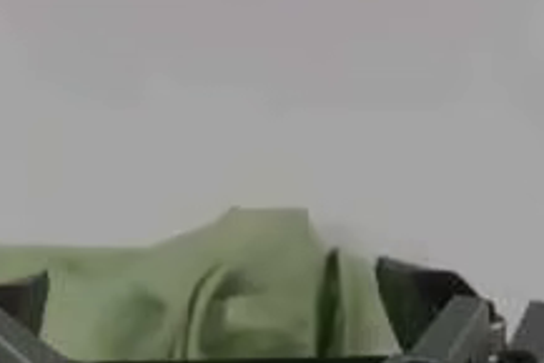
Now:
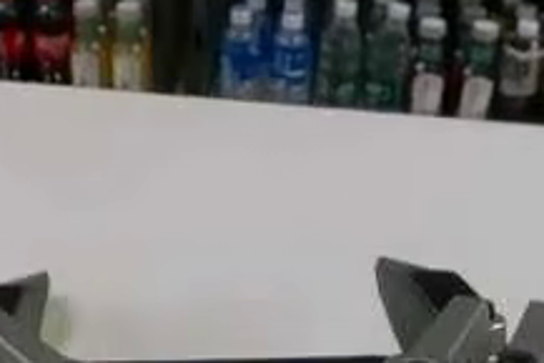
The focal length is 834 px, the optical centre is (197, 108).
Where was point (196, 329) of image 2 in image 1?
[268, 145]
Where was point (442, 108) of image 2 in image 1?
out of view
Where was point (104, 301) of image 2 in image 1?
[178, 121]
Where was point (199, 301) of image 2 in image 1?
[269, 122]
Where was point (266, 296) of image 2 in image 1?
[334, 119]
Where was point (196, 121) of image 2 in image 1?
out of view
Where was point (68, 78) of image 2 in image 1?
out of view
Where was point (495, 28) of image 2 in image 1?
out of view
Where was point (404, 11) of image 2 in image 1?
out of view
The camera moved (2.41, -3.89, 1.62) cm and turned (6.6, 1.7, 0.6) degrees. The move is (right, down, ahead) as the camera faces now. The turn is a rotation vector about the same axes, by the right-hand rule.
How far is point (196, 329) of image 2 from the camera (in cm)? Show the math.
Match in image 1: (268, 145)
Lens distortion: small
Corrected for the turn = (268, 145) rotated by (-6.6, -1.7, -0.6) degrees = (245, 241)
Shift in y = 241 - 329 = -88 px
Pixels from centre = 241 - 108 = 133 px
Depth = (focal length · move down - pixels from centre · move ahead) / shift = (834 · (-3.89) - 133 · 1.62) / (-88) = (-3244.26 - 215.46) / (-88) = -3459.72 / (-88) = 39.3 cm
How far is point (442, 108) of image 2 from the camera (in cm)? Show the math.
Match in image 1: out of view, so can't triangulate
Estimated depth ≈ 134.8 cm
